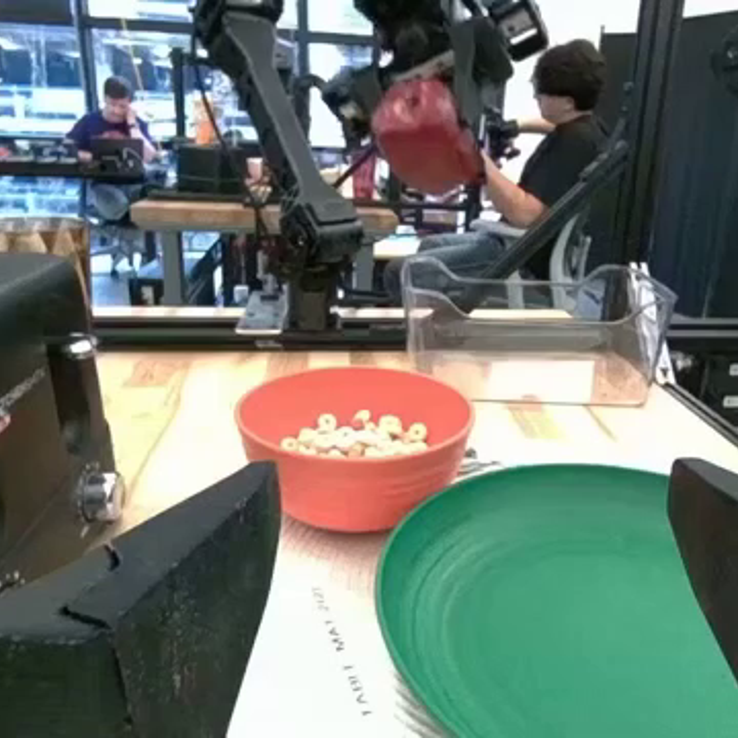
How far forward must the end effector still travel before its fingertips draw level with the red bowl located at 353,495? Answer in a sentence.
The fingertips would draw level with the red bowl located at 353,495 after a forward move of 8.9 inches.
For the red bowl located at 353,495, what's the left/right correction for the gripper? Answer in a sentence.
The side-to-side move that centers the gripper on the red bowl located at 353,495 is 1.8 inches left.
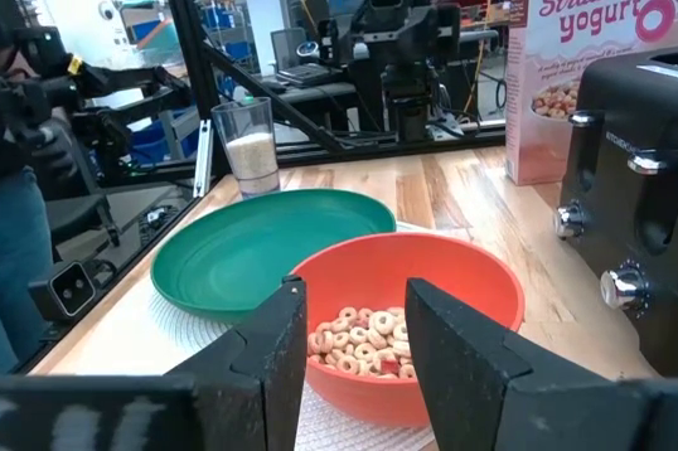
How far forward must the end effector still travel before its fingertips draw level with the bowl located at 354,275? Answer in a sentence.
The fingertips would draw level with the bowl located at 354,275 after a forward move of 7.5 inches.
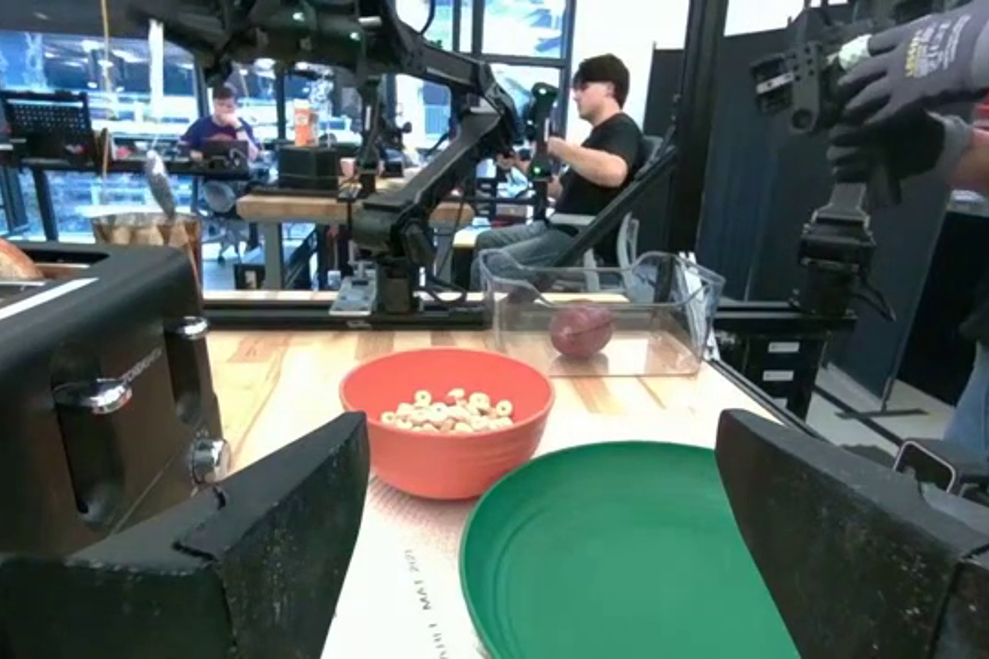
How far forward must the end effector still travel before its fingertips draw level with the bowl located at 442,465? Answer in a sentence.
The fingertips would draw level with the bowl located at 442,465 after a forward move of 8.8 inches.
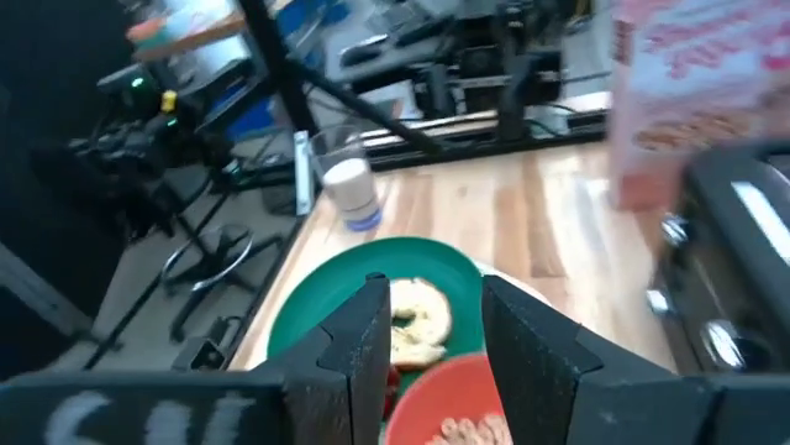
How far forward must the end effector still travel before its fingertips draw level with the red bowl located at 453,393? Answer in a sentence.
The fingertips would draw level with the red bowl located at 453,393 after a forward move of 6.8 inches.
